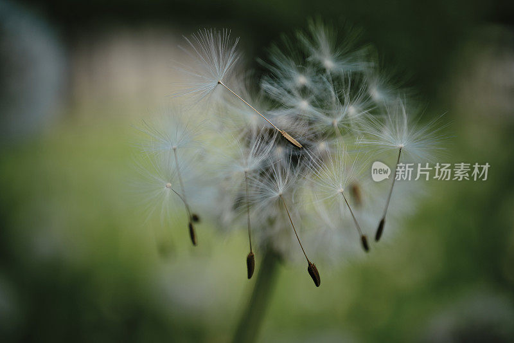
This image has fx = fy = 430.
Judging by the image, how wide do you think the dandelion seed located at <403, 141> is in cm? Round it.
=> About 1 cm.
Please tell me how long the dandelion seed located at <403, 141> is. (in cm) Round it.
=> About 2 cm.
